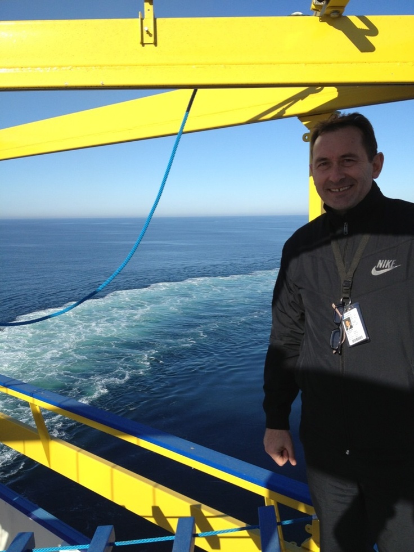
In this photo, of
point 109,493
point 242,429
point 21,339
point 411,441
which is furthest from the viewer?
point 21,339

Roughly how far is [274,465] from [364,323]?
20.9 ft

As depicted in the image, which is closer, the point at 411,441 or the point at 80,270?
the point at 411,441

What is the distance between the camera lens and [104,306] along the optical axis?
16469 millimetres

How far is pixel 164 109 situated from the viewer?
272 cm

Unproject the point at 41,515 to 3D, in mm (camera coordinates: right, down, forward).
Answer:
(-1034, 1496, 2453)

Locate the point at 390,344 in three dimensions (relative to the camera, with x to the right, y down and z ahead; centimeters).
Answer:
(56, 21, 120)

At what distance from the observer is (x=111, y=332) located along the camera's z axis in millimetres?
13102

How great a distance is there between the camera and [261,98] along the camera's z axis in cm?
238

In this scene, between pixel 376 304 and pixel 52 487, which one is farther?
pixel 52 487

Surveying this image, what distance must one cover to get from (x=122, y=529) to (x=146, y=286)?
16.2m

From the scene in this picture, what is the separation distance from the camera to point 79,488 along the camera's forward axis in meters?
6.40

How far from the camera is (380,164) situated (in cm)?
139

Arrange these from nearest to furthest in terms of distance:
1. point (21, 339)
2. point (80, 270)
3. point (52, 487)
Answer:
point (52, 487) < point (21, 339) < point (80, 270)

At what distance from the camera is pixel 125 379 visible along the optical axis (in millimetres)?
9883

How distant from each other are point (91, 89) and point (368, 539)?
6.08ft

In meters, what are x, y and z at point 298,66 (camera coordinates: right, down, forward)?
(0.33, -0.75, 1.41)

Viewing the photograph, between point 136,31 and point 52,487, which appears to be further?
point 52,487

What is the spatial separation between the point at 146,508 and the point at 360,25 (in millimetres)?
2635

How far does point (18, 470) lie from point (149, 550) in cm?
304

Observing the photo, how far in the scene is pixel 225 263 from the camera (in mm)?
28578

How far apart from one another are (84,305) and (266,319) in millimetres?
7675

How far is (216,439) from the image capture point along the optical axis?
747 centimetres
